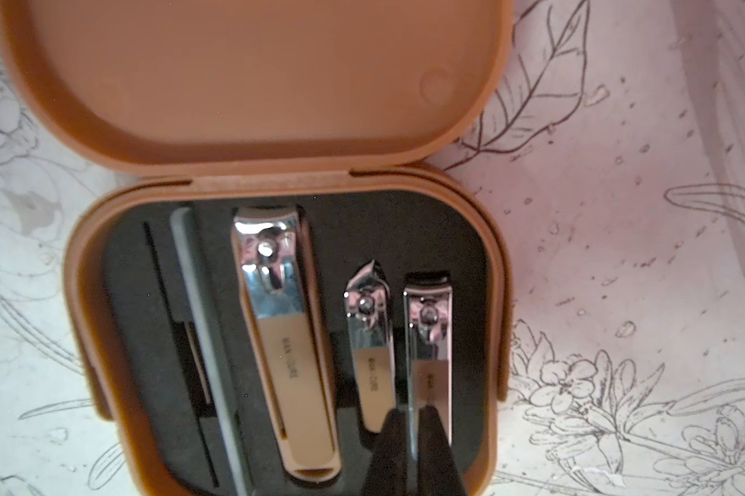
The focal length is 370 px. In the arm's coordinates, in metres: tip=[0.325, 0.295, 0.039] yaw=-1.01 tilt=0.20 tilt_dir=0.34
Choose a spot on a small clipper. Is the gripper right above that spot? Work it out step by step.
Small clipper: at (428, 354)
Spot straight below the gripper: (412, 401)
Error right in the picture ≈ 0.005 m
Error up in the picture ≈ 0.015 m
Picture right, in the arm's axes = (cos(yaw), sin(yaw)) = (cos(-1.01), sin(-1.01)) = (0.532, -0.847)
Picture up, in the arm's axes = (-sin(yaw), cos(yaw)) = (0.847, 0.532)
Move = error right × picture right + error up × picture up = 0.005 × (0.532, -0.847) + 0.015 × (0.847, 0.532) = (0.015, 0.004) m
New position = tip + move = (0.325, 0.295) + (0.015, 0.004) = (0.340, 0.299) m
Length of the move = √(0.015² + 0.004²) = 0.016 m
Lined up (within 0.02 m)? 0.016 < 0.02, so yes
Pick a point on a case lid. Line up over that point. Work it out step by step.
Case lid: at (234, 11)
Spot straight below the gripper: (412, 401)
Error right in the picture ≈ -0.041 m
Error up in the picture ≈ 0.094 m
Picture right, in the arm's axes = (cos(yaw), sin(yaw)) = (cos(-1.01), sin(-1.01)) = (0.532, -0.847)
Picture up, in the arm's axes = (-sin(yaw), cos(yaw)) = (0.847, 0.532)
Move = error right × picture right + error up × picture up = -0.041 × (0.532, -0.847) + 0.094 × (0.847, 0.532) = (0.058, 0.085) m
New position = tip + move = (0.325, 0.295) + (0.058, 0.085) = (0.383, 0.380) m
Length of the move = √(0.058² + 0.085²) = 0.103 m
Lined up before the move (within 0.02 m)? 0.103 ≥ 0.02, so no
